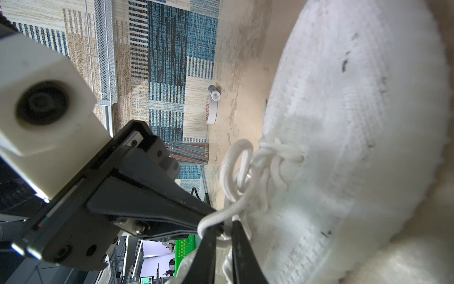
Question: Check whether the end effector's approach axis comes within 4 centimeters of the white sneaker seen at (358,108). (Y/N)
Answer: N

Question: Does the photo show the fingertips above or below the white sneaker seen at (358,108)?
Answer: below

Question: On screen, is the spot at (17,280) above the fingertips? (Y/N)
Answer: N

